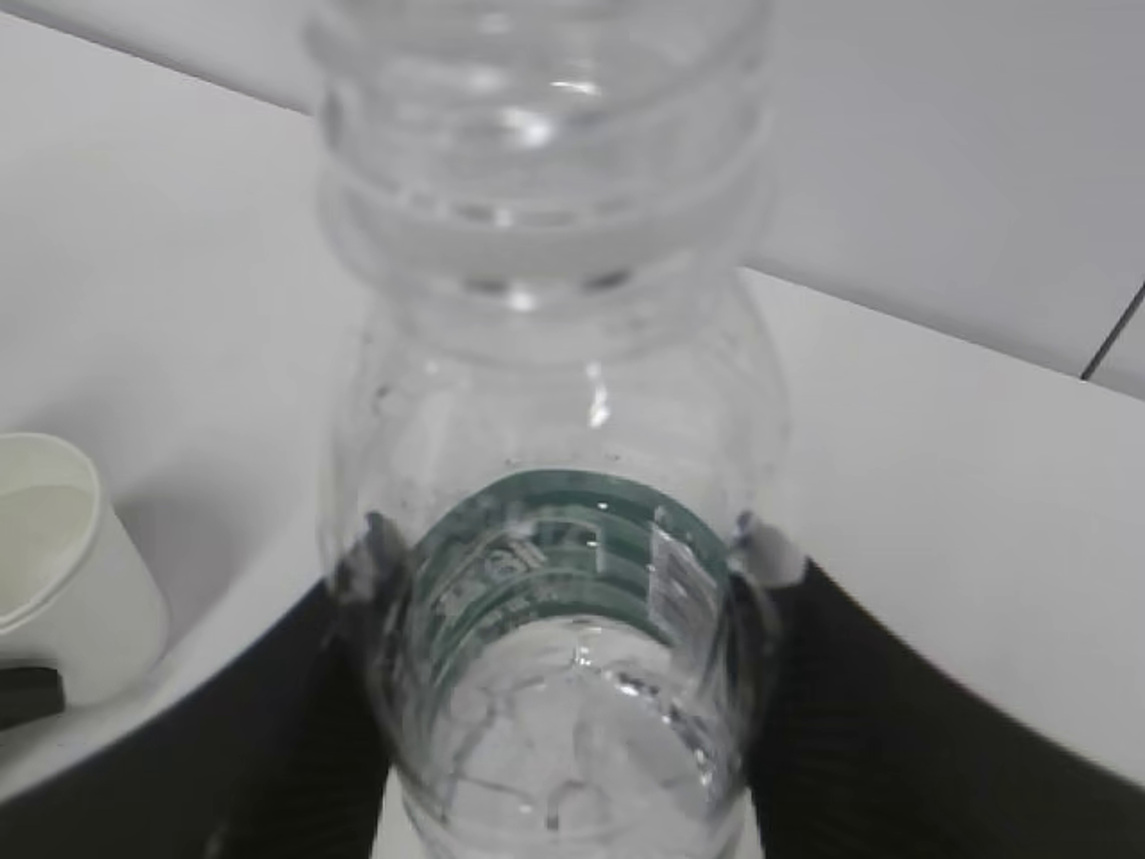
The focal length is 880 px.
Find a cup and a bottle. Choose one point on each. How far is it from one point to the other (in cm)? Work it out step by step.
Cup: at (81, 600), depth ≈ 27.7 cm
Bottle: at (507, 255), depth ≈ 43.2 cm
Gap in the image plane ≈ 18.0 cm
Depth gap = 43.2 − 27.7 = 15.5 cm
Distance = √(gap in the image plane² + depth gap²) = √(18.0² + 15.5²) = 23.8 cm
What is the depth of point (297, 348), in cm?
43.9
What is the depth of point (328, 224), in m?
0.490
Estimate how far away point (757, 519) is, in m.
0.369
